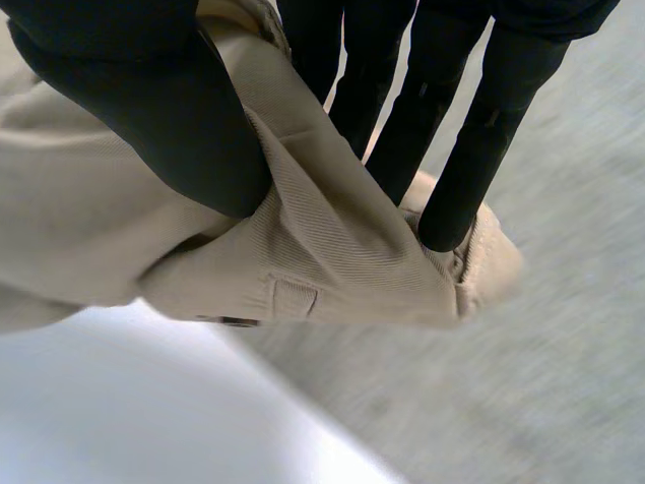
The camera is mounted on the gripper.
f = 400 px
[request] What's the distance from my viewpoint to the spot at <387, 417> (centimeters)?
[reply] 62.5cm.
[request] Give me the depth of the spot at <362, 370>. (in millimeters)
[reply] 645mm.
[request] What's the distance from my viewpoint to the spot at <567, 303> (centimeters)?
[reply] 56.2cm.
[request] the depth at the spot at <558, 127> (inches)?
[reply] 23.1in.
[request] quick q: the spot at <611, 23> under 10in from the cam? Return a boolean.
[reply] False
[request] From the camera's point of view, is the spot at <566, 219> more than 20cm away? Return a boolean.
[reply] True
